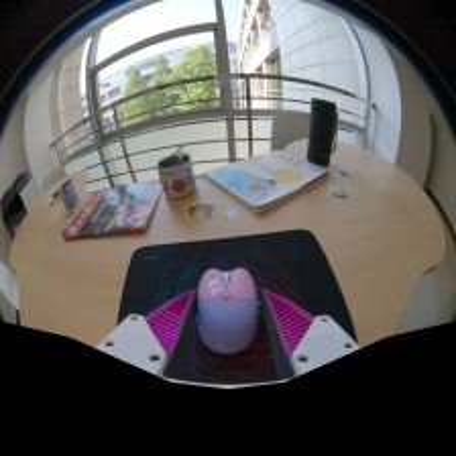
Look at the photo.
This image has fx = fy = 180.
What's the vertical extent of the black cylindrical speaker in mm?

196 mm

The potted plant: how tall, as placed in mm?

91 mm

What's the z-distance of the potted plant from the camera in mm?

317 mm

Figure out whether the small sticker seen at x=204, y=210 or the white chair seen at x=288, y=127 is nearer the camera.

the small sticker

